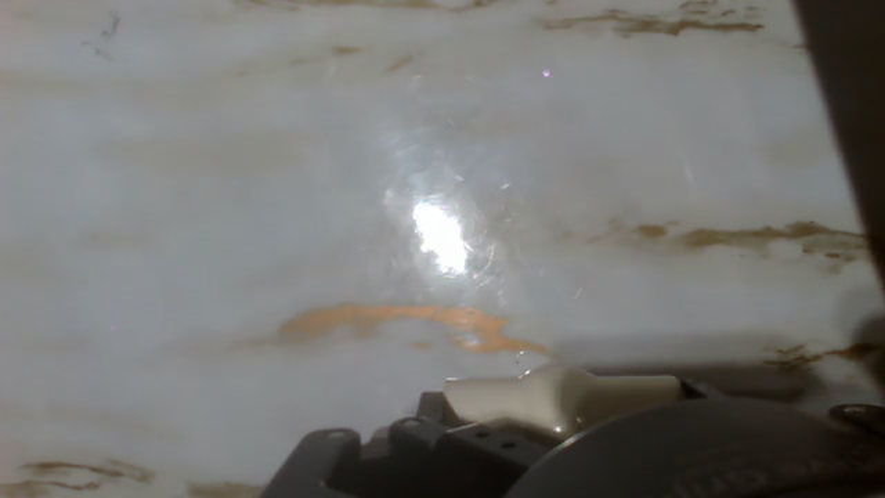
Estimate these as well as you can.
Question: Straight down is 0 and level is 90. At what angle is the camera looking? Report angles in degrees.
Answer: 8 deg

